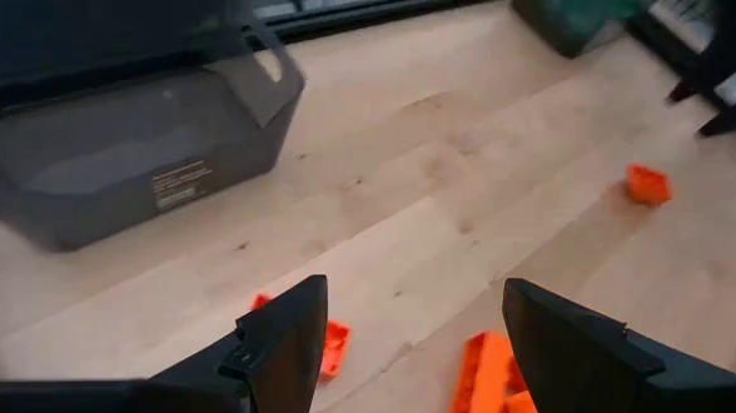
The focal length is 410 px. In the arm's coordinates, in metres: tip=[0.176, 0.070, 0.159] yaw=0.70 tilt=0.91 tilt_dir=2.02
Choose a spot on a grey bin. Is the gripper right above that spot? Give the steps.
Grey bin: pixel (122, 149)
Going straight down, the gripper lands at: (307, 391)
Offset right in the picture ≈ -0.153 m
Offset up in the picture ≈ 0.163 m
Picture right, in the arm's axes = (cos(yaw), sin(yaw)) = (cos(0.70), sin(0.70)) = (0.765, 0.644)
Picture up, in the arm's axes = (-sin(yaw), cos(yaw)) = (-0.644, 0.765)
Move = offset right × picture right + offset up × picture up = -0.153 × (0.765, 0.644) + 0.163 × (-0.644, 0.765) = (-0.222, 0.026) m
Target = tip + move = (0.176, 0.070) + (-0.222, 0.026) = (-0.046, 0.096) m
Length of the move = √((-0.222)² + 0.026²) = 0.224 m
Lined up (within 0.02 m)? 0.224 ≥ 0.02, so no
